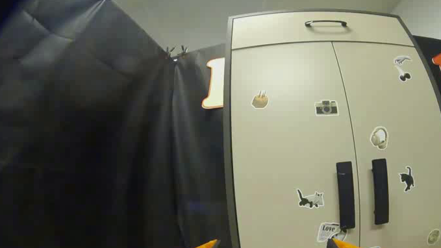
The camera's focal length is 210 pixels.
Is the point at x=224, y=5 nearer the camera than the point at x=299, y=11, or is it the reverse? the point at x=299, y=11
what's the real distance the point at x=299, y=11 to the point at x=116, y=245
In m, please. 0.999 m
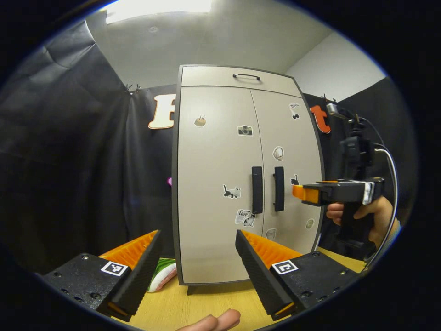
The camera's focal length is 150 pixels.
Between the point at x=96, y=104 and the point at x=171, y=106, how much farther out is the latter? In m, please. 0.420 m
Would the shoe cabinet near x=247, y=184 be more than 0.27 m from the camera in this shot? yes
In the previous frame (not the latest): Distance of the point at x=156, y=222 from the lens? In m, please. 0.743 m
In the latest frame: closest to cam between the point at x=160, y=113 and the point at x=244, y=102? the point at x=244, y=102
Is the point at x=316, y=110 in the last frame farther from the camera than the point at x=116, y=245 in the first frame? yes
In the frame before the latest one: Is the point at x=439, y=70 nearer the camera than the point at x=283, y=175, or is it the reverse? the point at x=283, y=175
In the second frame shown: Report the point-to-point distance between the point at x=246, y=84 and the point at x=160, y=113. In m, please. 0.614 m
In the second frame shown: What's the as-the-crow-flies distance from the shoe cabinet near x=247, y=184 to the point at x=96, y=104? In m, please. 0.758 m
